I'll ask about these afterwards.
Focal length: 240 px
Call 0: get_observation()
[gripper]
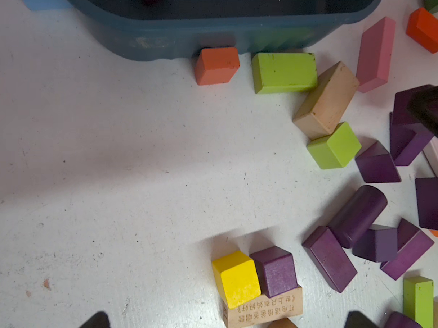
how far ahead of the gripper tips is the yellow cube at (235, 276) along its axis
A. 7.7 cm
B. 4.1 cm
A

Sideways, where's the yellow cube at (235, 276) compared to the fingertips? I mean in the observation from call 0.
Right 0.6 cm.

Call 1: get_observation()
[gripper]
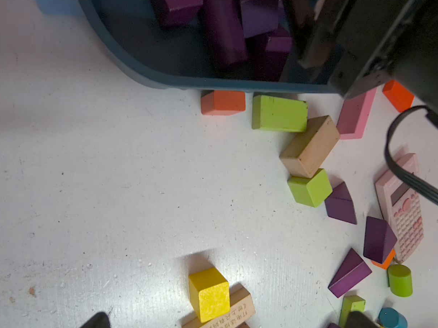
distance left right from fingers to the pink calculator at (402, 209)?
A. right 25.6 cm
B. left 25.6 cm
A

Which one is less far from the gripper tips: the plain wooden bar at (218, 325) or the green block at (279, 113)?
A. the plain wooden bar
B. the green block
A

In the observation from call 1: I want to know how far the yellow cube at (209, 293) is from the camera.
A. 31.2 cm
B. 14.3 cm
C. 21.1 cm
C

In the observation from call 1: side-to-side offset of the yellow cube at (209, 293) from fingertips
Left 1.5 cm.

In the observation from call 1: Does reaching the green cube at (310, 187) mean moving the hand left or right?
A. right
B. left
A

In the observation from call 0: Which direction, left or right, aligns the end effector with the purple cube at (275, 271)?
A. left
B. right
B

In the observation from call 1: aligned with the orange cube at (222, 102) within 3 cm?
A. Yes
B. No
B

